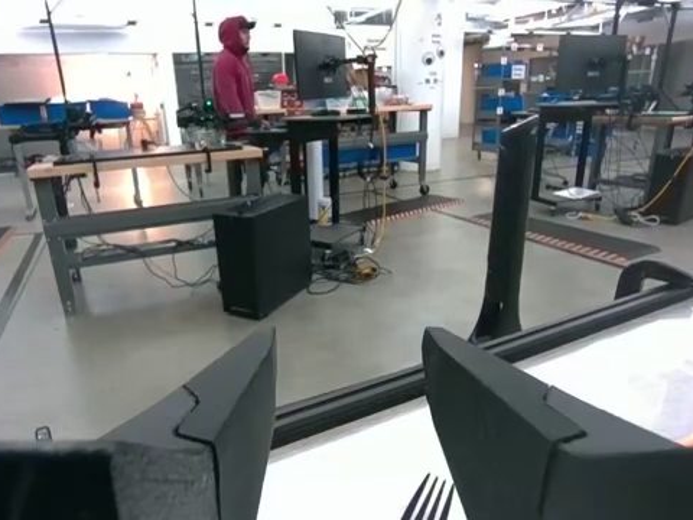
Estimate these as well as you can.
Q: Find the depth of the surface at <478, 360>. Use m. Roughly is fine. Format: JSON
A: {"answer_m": 0.09}
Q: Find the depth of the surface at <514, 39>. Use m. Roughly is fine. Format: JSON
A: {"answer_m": 5.44}
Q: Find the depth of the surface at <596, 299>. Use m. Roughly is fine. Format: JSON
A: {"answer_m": 2.64}
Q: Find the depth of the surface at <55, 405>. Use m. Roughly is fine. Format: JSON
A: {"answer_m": 1.75}
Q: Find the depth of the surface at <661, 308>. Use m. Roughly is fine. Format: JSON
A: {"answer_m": 0.58}
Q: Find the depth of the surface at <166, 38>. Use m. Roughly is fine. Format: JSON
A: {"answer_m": 4.70}
